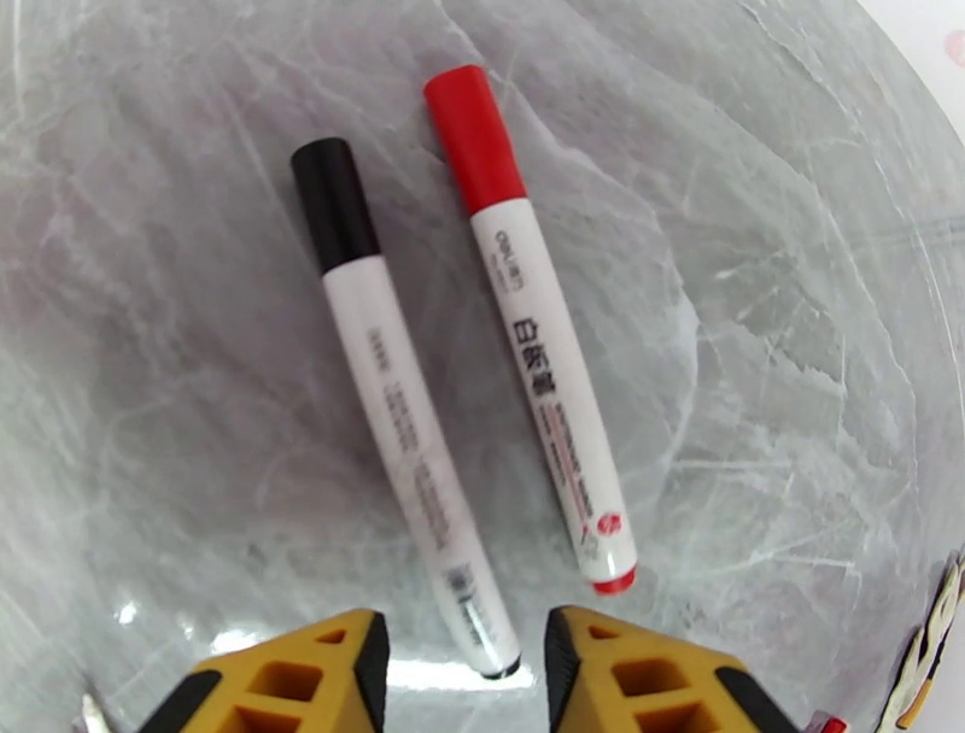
Operator: Range to the black-capped pen at (405,446)?
[1] 10.8 centimetres
[2] 5.3 centimetres
[3] 2.6 centimetres
Robot: 1
Operator: Range to the black cap at (334,200)?
[1] 10.4 centimetres
[2] 17.7 centimetres
Robot: 1
Operator: Range to the red-capped pen at (550,375)?
[1] 23.7 centimetres
[2] 5.8 centimetres
[3] 11.8 centimetres
[4] 2.9 centimetres
Robot: 3
Operator: Range to the red cap at (473,133)?
[1] 5.1 centimetres
[2] 11.1 centimetres
Robot: 2
Operator: width of the red-capped pen at (550,375)? Use cm.
Robot: 1.6 centimetres.
Operator: Would you mind estimating how wide the black-capped pen at (405,446) is? Use cm.
Robot: 1.4 centimetres.
